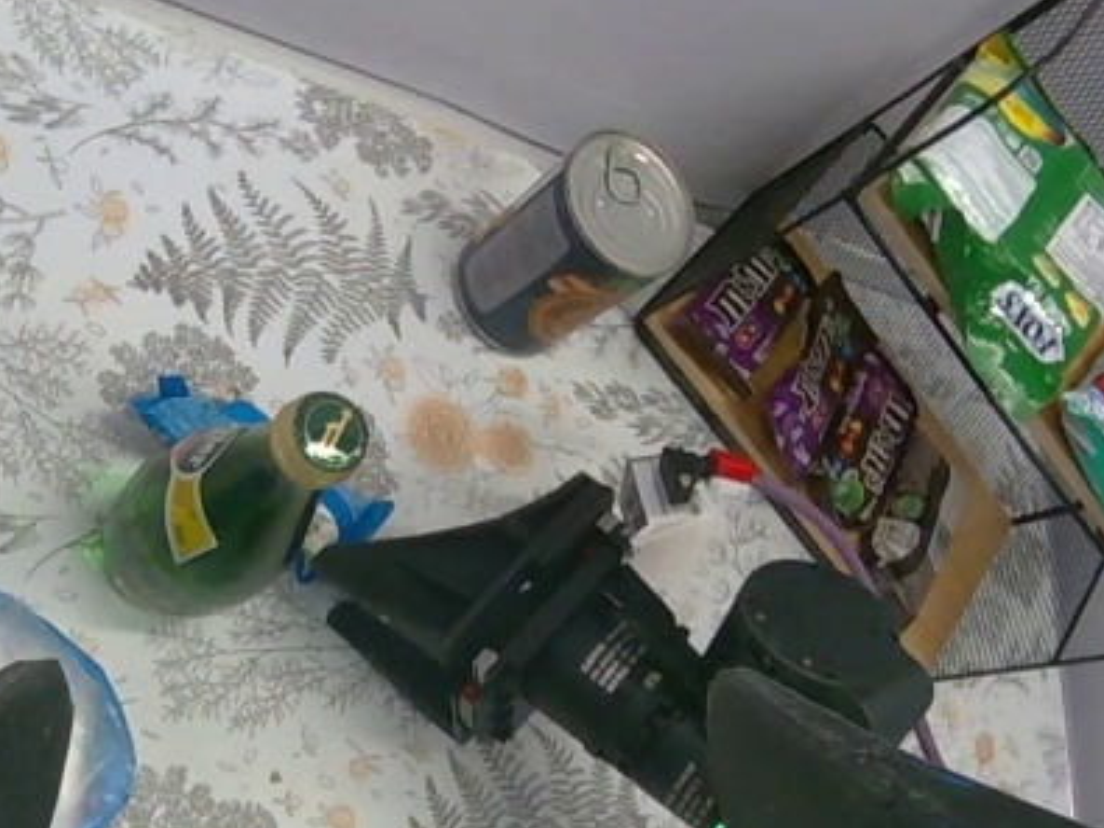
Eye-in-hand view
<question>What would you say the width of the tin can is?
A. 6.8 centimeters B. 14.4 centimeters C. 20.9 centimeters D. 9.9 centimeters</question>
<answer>A. 6.8 centimeters</answer>
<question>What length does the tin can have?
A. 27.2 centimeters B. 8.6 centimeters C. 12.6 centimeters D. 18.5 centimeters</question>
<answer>C. 12.6 centimeters</answer>
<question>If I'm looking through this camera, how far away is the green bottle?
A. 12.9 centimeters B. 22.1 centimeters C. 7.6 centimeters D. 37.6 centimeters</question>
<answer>D. 37.6 centimeters</answer>
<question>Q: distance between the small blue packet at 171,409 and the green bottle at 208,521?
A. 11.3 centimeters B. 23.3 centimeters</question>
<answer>A. 11.3 centimeters</answer>
